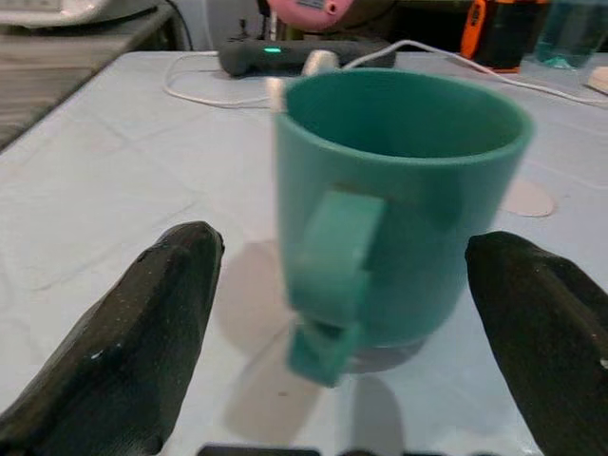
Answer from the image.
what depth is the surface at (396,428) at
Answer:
roughly 13.2 cm
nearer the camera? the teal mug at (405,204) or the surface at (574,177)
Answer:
the teal mug at (405,204)
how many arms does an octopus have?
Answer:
an octopus has eight arms.
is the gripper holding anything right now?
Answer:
no, its fingers are open on either side of a mug without gripping it.
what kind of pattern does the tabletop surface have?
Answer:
pale with faint marble-like veins
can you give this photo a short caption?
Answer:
a teal mug sits on a pale tabletop between two dark gripper fingers.
